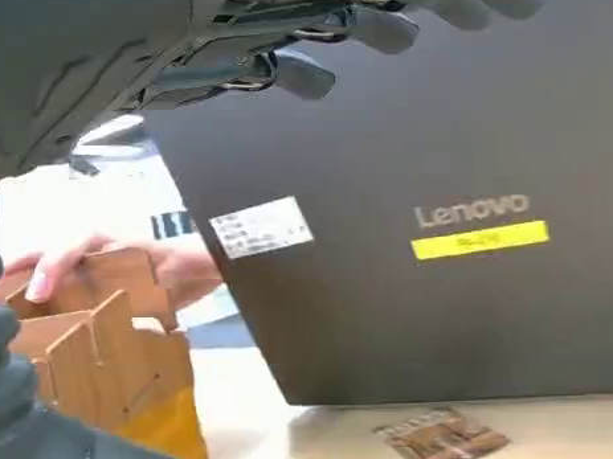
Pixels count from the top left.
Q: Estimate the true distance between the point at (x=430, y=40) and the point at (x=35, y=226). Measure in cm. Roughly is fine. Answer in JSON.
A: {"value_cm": 51}
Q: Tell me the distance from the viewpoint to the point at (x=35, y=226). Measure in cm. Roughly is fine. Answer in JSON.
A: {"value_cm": 64}
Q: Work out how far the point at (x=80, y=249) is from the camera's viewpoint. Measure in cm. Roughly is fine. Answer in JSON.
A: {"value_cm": 35}
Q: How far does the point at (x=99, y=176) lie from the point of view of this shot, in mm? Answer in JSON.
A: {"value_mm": 699}
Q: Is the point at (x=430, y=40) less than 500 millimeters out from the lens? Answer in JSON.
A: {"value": true}
